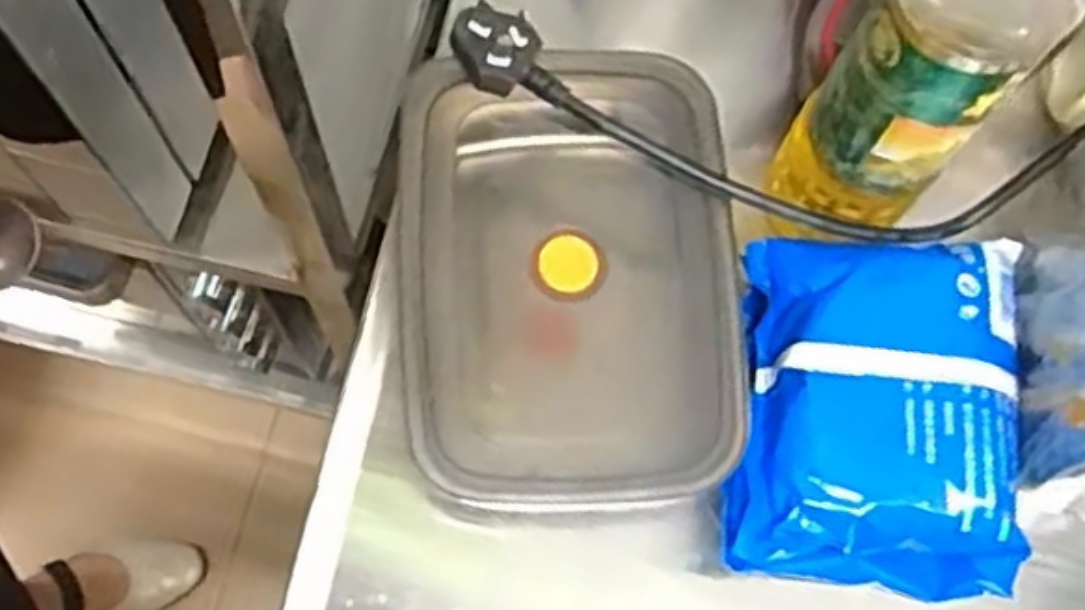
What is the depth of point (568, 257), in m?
0.43
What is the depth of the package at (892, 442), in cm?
43.9
